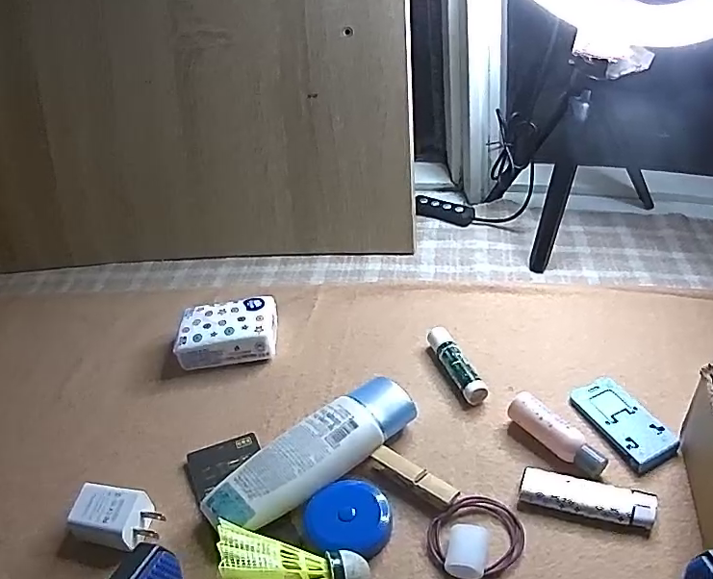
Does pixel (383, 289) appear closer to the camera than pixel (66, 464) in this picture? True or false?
false
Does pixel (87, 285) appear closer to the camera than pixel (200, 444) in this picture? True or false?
false
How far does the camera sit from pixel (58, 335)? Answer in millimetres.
515 millimetres
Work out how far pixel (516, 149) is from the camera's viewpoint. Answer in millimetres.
552 millimetres
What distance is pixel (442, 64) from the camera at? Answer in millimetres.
571 millimetres
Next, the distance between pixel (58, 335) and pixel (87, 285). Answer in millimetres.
83 millimetres
